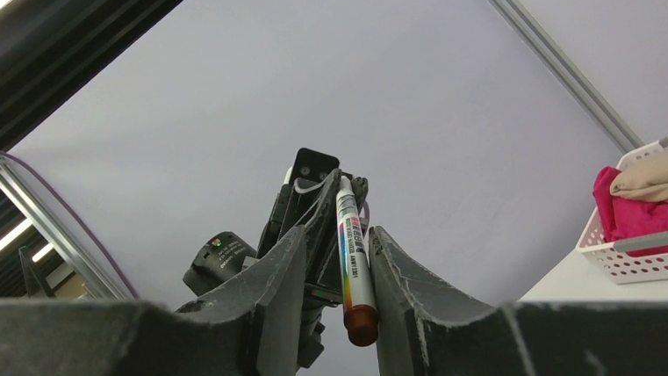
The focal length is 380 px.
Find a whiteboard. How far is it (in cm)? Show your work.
Position in the image: (379, 72)
Endpoints: (17, 145), (605, 137)
Size in the image = √((605 - 17)² + (145 - 137)²) = 588 px
True size ≈ 122.8 cm
Distance from the camera = focal length × true size / size in the image = 380 × 122.8 / 588 = 79.4 cm
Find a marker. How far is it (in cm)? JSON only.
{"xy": [359, 302], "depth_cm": 11.2}
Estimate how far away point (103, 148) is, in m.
0.77
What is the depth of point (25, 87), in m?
2.34
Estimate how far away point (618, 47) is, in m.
0.67
